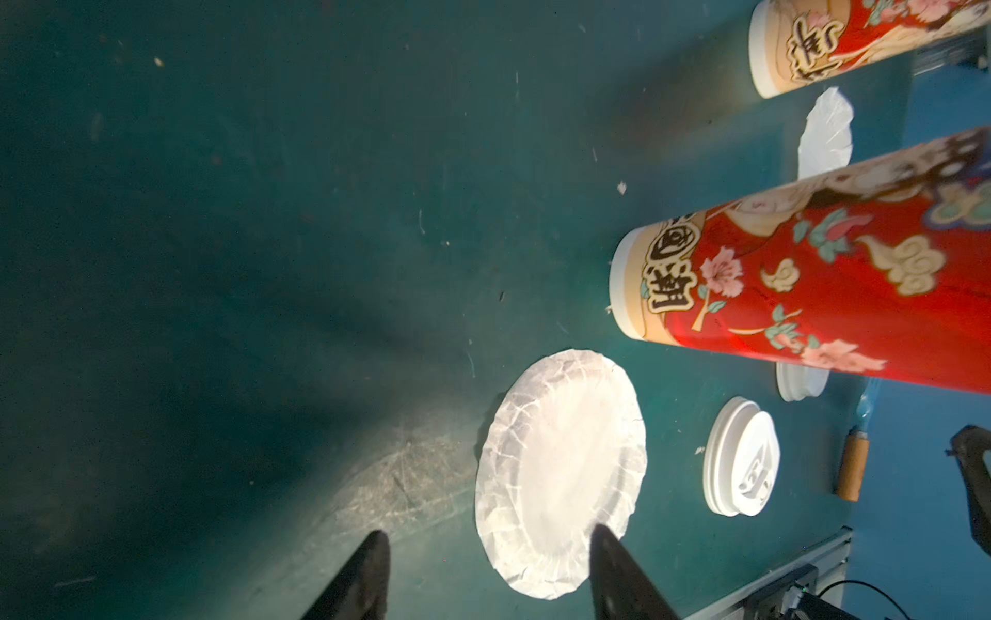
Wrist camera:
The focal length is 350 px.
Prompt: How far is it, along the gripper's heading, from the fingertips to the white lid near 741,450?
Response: About 13.3cm.

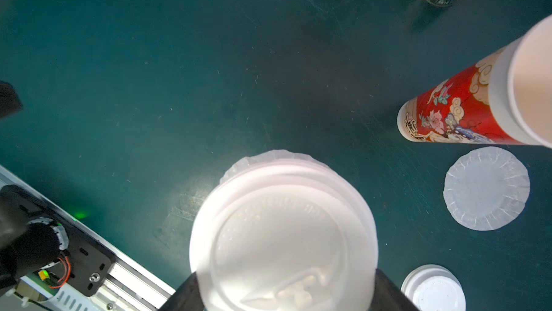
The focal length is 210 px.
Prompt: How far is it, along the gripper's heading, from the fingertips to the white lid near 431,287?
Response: About 14.3cm.

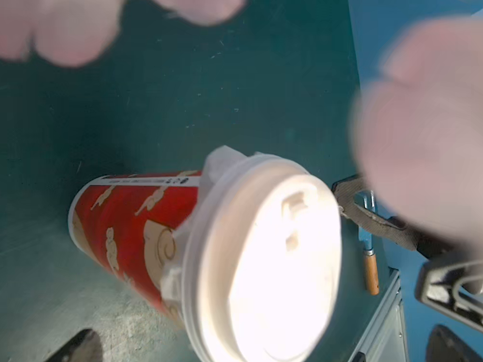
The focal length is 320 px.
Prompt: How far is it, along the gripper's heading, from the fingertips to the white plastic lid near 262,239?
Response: About 3.4cm.

